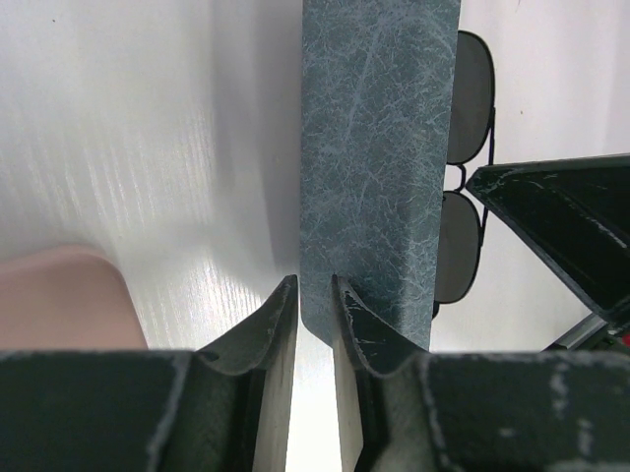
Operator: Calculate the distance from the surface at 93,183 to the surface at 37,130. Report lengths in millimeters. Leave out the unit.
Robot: 24
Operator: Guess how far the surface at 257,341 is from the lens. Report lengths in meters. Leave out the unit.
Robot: 0.085
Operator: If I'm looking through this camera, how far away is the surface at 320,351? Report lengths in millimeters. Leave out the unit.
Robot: 220
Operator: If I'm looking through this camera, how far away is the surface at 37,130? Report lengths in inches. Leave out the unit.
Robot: 5.1
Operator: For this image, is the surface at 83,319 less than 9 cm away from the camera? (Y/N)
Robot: N.
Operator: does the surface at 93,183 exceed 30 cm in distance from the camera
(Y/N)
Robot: N.
